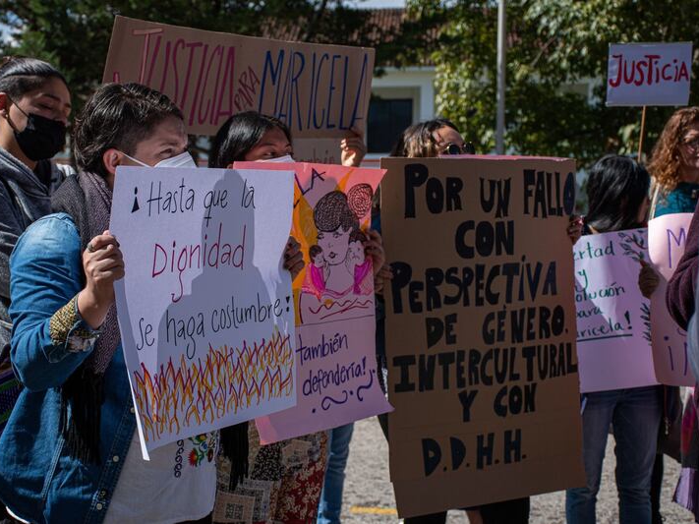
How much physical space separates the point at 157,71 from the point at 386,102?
26724 mm

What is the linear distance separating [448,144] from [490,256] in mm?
516

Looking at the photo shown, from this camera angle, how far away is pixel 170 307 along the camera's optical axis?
1.83 m

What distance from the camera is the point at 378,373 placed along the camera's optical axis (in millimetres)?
2703

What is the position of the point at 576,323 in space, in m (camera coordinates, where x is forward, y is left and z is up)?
(3.12, -0.84, -0.23)

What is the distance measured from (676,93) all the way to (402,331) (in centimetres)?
243

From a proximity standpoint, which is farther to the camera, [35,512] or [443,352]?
[443,352]

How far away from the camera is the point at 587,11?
999 centimetres

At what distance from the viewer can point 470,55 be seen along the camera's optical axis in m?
12.3

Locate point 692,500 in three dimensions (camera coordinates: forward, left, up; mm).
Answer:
(2998, -1208, -842)

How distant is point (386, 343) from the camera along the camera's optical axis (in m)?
2.65

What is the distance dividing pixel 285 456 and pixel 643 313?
64.4 inches

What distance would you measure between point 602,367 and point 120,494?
2.07 meters

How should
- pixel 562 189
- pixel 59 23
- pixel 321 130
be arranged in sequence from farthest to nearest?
1. pixel 59 23
2. pixel 321 130
3. pixel 562 189

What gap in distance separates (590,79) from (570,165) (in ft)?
31.4

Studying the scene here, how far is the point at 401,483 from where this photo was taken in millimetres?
2636

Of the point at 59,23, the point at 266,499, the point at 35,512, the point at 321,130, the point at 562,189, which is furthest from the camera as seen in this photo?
the point at 59,23

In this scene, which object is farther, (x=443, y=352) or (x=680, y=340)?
(x=680, y=340)

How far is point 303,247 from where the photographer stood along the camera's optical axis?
2416mm

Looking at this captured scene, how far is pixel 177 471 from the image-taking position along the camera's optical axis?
1.92 metres

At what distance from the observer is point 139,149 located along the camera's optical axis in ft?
6.18

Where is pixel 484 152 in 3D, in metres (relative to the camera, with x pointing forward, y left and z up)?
(11.73, -1.86, 1.51)
